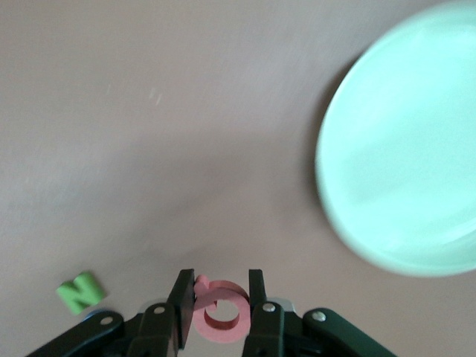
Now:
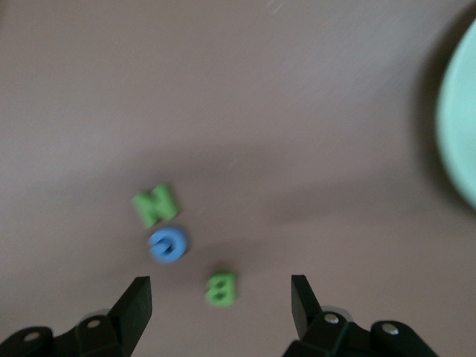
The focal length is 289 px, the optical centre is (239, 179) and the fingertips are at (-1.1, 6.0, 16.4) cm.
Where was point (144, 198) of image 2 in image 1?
[68, 288]
